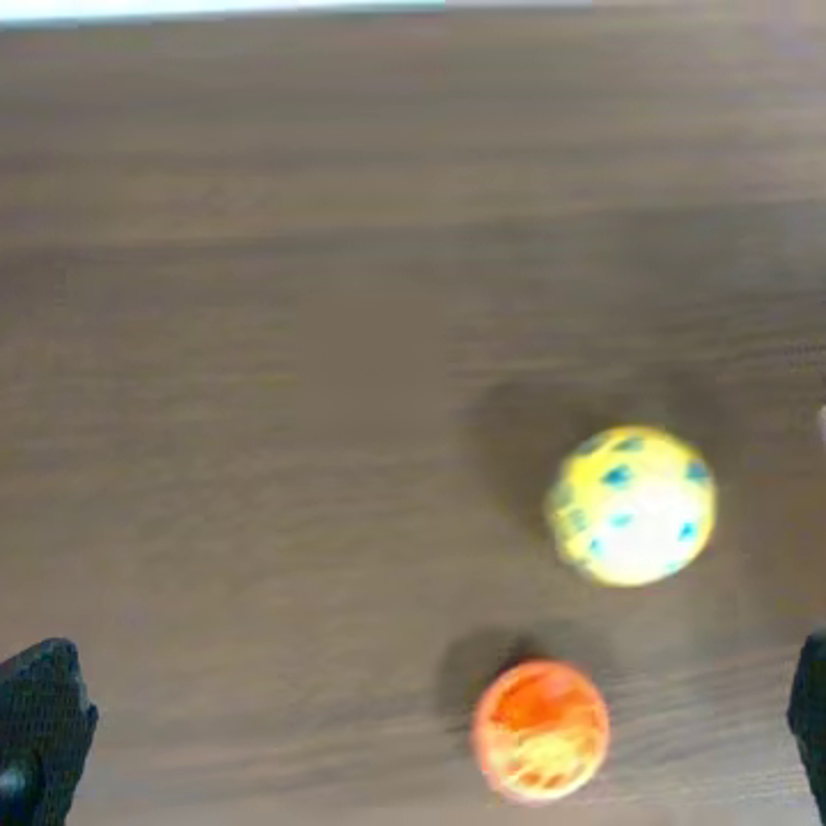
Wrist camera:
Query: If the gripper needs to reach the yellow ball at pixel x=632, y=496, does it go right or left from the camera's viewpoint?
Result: Right.
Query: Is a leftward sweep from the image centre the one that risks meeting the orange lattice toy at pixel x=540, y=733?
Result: No.
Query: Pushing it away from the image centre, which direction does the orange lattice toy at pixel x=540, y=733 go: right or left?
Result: Right.
